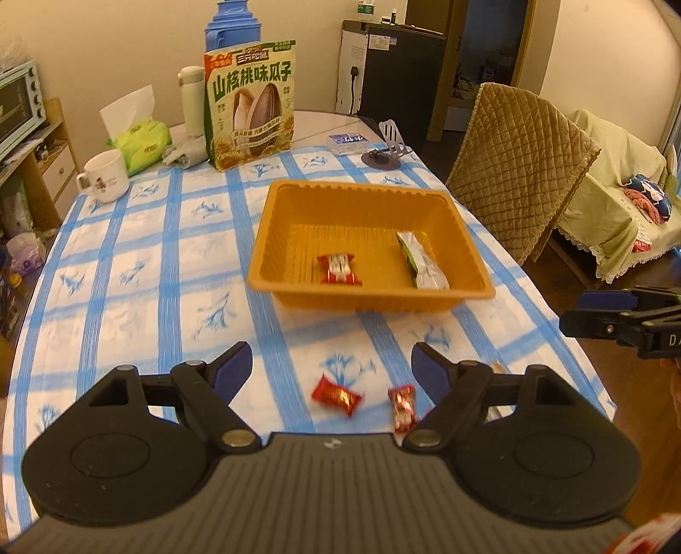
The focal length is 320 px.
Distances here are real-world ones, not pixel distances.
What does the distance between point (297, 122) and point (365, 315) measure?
0.65 m

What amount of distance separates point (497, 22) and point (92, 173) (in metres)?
4.52

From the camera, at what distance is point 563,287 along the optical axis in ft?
4.92

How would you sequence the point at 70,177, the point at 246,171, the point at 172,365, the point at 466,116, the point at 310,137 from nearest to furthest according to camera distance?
the point at 172,365
the point at 246,171
the point at 310,137
the point at 70,177
the point at 466,116

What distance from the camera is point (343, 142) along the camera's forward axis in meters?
0.65

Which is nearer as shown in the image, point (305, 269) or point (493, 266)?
point (305, 269)

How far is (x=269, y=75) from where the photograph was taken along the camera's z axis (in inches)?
20.34

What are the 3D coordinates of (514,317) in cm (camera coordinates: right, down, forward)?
(25.5, 6.7, 38.7)

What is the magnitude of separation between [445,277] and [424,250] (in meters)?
0.08

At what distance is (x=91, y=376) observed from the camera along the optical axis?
0.909 feet

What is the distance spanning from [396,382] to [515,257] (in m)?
0.75

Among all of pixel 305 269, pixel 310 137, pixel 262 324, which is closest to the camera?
pixel 262 324

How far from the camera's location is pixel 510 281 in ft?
1.43

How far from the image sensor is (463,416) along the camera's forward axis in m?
0.07

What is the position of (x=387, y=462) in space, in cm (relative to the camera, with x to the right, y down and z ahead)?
(1.1, 3.7, 5.3)

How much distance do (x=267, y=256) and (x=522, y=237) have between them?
80.0cm

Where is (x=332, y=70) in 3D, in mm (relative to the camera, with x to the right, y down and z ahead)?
(1, -840, 1157)

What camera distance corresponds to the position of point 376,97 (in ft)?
3.20

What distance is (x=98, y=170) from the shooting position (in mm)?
452

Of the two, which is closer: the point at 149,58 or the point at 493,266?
the point at 493,266

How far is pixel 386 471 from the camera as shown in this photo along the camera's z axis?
0.05 m

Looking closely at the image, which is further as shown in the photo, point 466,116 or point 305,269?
point 466,116

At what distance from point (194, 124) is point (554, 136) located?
37.30 inches
